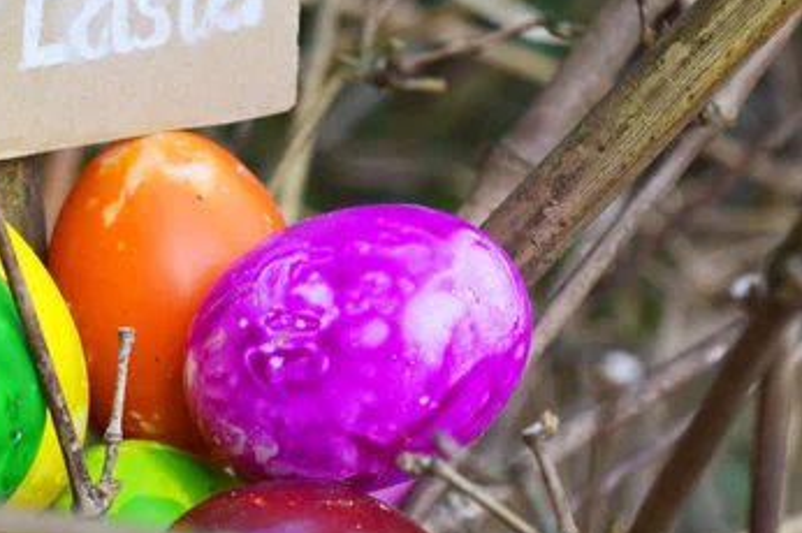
A grasp on the magenta egg located at (358, 344) requires a jaw opening of about 4.6 cm.
The physical length of the orange egg located at (154, 265) comes to roughly 5.5 cm.
